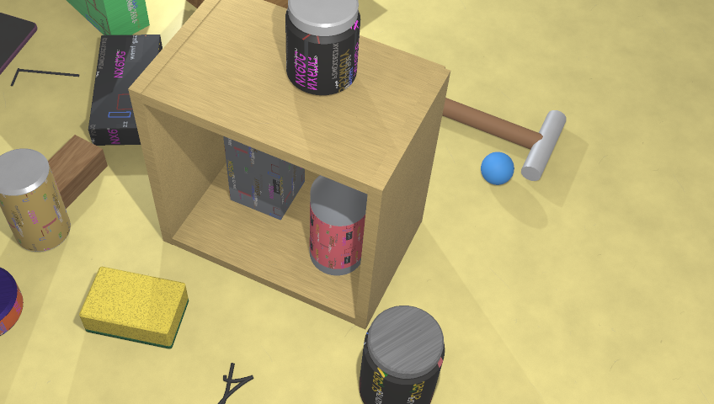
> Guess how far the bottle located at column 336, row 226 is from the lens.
96.9 cm
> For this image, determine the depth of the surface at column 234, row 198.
110.0 cm
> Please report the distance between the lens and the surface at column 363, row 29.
131.9 cm
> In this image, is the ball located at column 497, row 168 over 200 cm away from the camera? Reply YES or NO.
NO
